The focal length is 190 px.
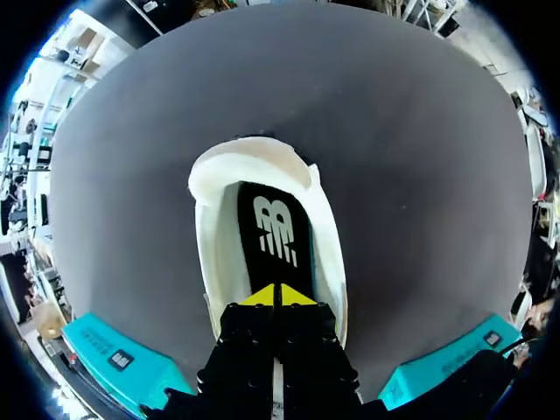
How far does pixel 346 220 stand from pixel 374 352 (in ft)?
0.69

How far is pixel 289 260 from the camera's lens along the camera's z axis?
0.467 feet

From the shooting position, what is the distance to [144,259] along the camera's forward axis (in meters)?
0.21

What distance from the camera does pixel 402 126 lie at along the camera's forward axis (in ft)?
0.53

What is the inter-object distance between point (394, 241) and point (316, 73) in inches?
8.32

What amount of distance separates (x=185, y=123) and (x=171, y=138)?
0.98 inches

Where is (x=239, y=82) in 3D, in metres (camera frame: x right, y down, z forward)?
(-0.046, -0.157, 0.176)

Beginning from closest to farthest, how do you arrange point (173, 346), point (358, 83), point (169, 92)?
point (358, 83), point (169, 92), point (173, 346)

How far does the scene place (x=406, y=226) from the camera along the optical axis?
17.1cm

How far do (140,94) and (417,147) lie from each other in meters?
0.41

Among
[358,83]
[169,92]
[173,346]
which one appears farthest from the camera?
[173,346]

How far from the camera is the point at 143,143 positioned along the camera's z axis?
0.637 ft

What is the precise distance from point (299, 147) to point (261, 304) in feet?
0.49

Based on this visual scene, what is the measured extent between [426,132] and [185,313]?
0.40 m

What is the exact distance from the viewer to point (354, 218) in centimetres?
17.7

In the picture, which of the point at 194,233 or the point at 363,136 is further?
the point at 194,233

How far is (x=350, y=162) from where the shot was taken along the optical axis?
0.17 meters

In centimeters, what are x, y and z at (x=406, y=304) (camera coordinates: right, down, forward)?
(16.7, 11.7, 17.8)

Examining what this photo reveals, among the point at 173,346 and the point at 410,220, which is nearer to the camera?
the point at 410,220

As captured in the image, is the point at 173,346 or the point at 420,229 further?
the point at 173,346

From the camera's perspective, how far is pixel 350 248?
7.07 inches

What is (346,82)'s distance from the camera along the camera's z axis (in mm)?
164

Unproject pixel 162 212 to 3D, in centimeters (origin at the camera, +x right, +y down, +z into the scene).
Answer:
(-14.4, -0.3, 19.8)
